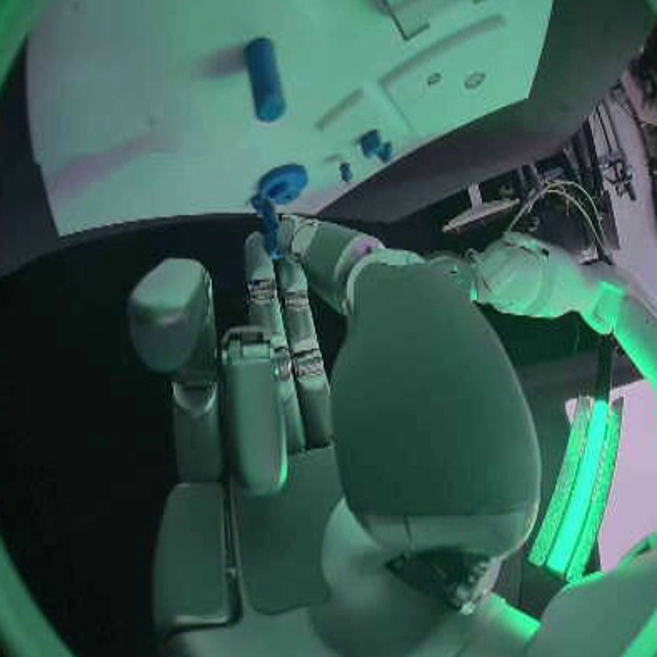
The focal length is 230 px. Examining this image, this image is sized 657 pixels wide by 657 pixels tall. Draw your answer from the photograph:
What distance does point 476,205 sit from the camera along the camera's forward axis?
118.9cm

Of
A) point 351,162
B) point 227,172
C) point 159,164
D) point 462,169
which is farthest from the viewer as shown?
point 462,169

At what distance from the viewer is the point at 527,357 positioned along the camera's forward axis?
1.817 meters

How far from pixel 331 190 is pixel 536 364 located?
2643mm

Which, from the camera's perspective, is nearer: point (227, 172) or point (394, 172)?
point (227, 172)

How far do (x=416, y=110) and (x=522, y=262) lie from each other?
0.235 meters

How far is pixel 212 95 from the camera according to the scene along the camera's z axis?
0.326 feet

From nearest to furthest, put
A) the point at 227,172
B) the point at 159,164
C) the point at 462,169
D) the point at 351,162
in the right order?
the point at 159,164 → the point at 227,172 → the point at 351,162 → the point at 462,169

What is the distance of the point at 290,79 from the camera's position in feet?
0.382

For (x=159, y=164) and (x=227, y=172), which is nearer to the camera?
(x=159, y=164)

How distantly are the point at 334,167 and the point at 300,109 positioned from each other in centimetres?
12.2

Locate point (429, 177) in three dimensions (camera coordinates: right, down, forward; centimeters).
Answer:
(21.4, -25.8, 40.4)

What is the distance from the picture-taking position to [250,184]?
0.749 ft

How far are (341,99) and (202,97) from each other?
0.111 m

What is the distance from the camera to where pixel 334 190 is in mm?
338

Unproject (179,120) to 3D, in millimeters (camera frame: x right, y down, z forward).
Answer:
(-102, -107, 104)

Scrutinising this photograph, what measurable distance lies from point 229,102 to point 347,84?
0.092 m

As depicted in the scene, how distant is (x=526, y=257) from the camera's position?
24.7 cm

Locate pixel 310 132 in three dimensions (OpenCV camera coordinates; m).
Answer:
(-0.019, -0.149, 0.181)

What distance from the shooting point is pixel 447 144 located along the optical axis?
0.271 m

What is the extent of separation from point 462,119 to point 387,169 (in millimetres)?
135

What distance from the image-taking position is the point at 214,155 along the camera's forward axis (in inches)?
6.21

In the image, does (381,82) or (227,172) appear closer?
(381,82)
